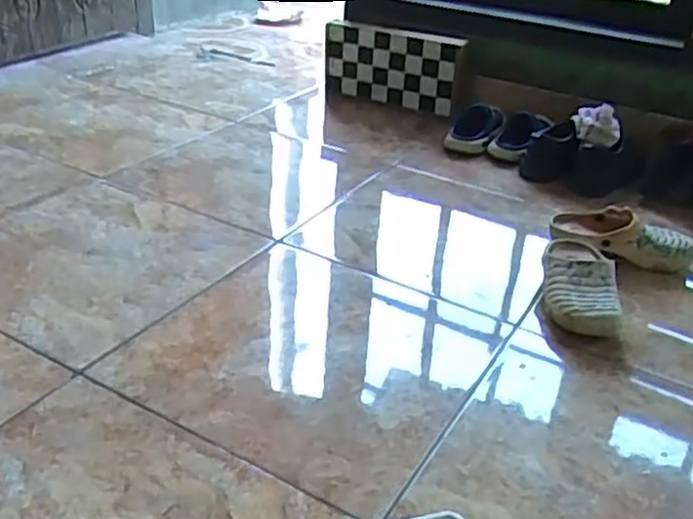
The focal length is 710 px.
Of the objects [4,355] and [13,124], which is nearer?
[4,355]

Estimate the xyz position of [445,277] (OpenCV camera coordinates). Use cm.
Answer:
(28.1, 5.1, 201.4)

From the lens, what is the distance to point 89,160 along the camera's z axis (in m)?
1.364

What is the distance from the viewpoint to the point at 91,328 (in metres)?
0.920

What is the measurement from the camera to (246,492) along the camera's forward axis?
70.3cm

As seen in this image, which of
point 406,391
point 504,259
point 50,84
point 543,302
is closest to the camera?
point 406,391

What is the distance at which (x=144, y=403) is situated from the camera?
0.802 metres

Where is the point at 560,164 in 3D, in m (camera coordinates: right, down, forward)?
(0.417, -0.185, 1.380)

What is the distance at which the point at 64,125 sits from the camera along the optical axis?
152.1 centimetres

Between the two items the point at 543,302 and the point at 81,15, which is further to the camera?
the point at 81,15

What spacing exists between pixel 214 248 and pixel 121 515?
515 millimetres

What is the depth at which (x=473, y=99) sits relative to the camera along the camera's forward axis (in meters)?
1.634

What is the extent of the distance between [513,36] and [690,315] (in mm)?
802

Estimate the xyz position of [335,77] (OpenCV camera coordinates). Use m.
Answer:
(-0.028, -0.458, 1.786)

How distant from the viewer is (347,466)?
0.736 m

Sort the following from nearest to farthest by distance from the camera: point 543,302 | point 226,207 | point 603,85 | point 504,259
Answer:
point 543,302
point 226,207
point 603,85
point 504,259

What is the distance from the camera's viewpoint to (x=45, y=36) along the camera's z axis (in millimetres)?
1916

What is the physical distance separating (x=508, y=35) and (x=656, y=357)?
89.3cm

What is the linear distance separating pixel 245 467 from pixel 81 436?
0.597 ft

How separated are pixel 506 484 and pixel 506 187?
0.750 meters

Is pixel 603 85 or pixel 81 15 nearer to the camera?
pixel 603 85

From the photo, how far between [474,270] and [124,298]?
46.60 inches

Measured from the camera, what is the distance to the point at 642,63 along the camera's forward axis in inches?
58.31
